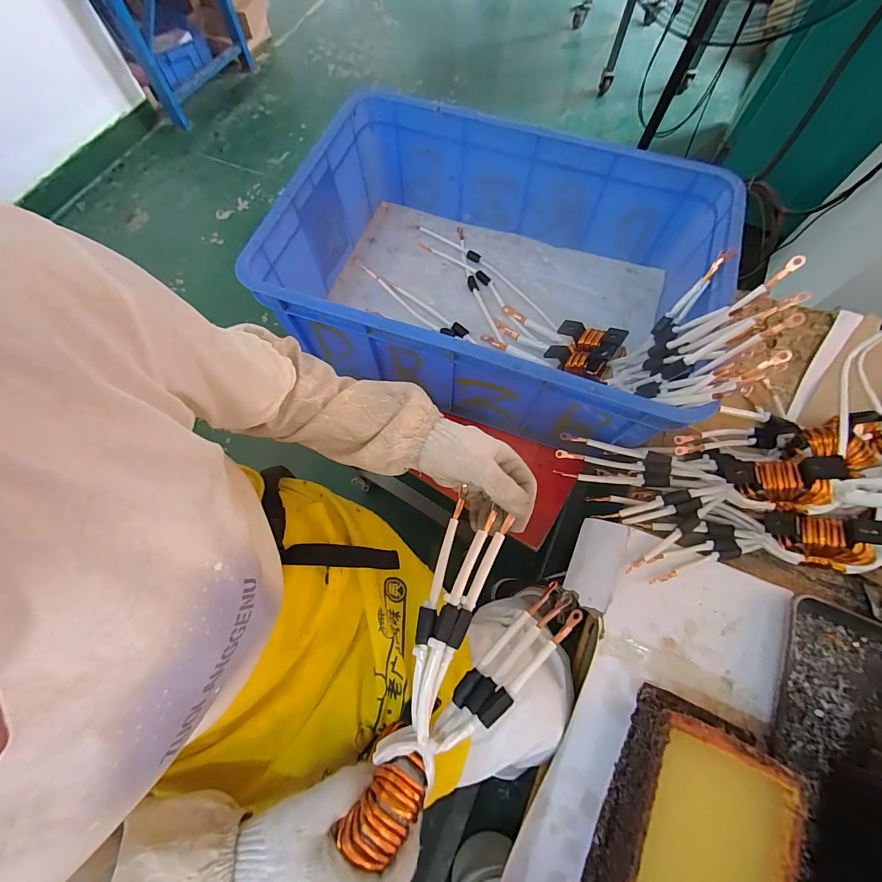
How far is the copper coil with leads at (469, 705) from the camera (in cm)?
32.7
